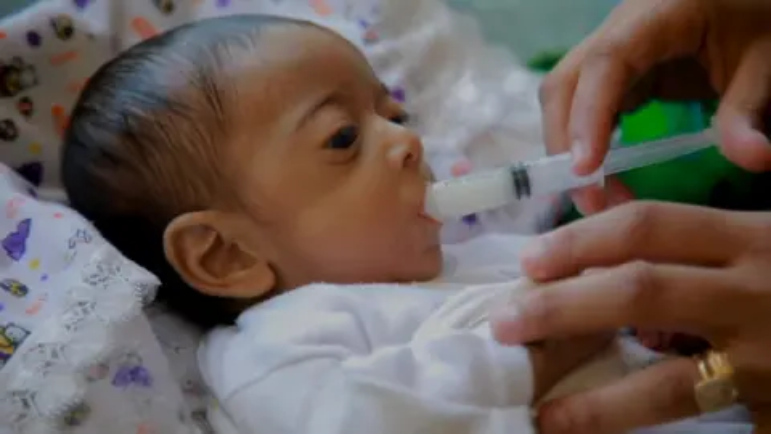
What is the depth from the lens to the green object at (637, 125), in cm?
54.2
